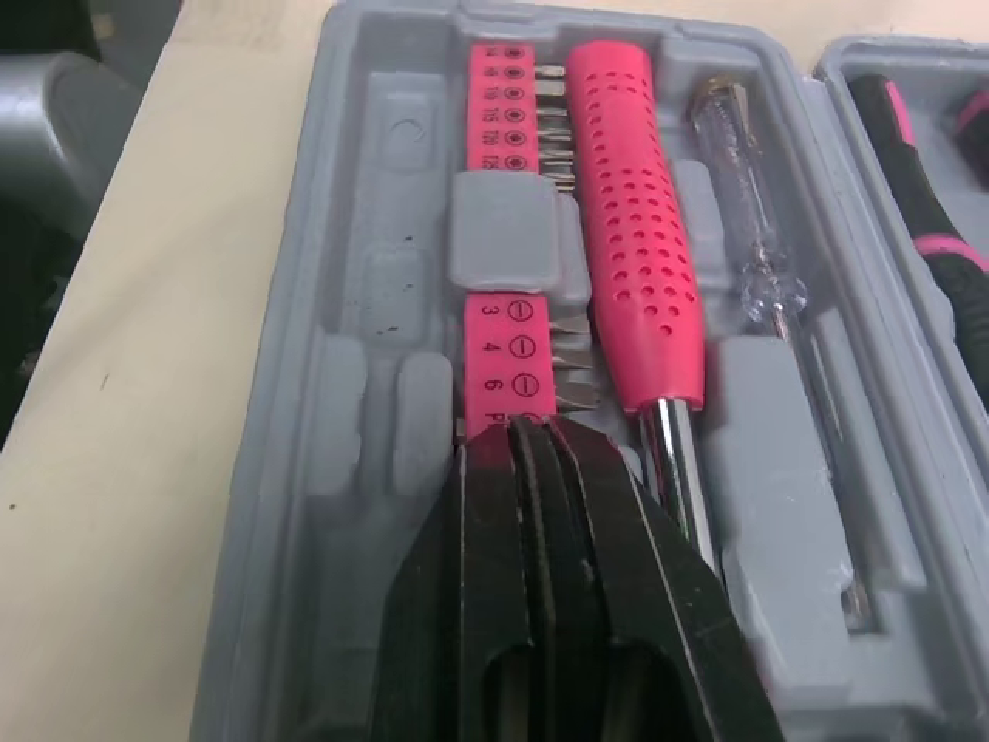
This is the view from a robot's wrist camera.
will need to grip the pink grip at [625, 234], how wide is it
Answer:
21 millimeters
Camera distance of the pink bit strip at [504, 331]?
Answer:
113 millimeters
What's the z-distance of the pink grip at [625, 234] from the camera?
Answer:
124 millimeters
